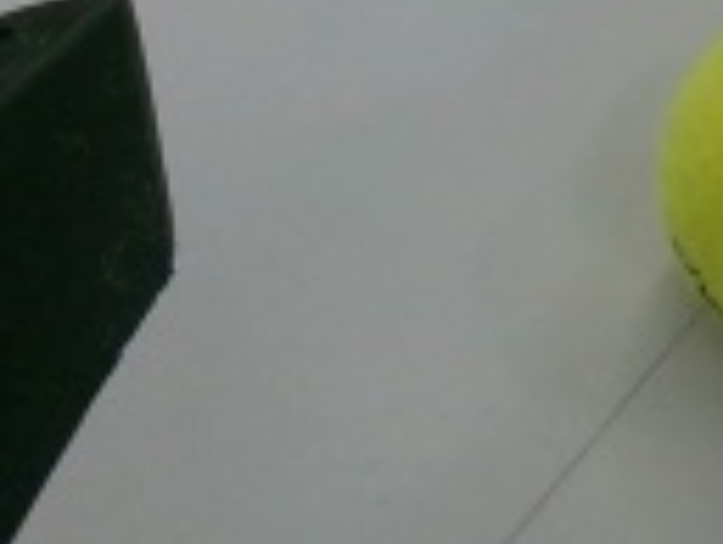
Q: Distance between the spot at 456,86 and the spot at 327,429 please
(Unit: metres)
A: approx 0.083 m
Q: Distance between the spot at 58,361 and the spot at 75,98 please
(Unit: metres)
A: approx 0.017 m
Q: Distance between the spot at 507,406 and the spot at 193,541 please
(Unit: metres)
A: approx 0.055 m
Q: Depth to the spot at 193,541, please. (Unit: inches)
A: 8.4 in from the camera.
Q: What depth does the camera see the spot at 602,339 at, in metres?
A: 0.224 m.
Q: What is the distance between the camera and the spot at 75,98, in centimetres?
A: Somewhere near 8.6 cm.
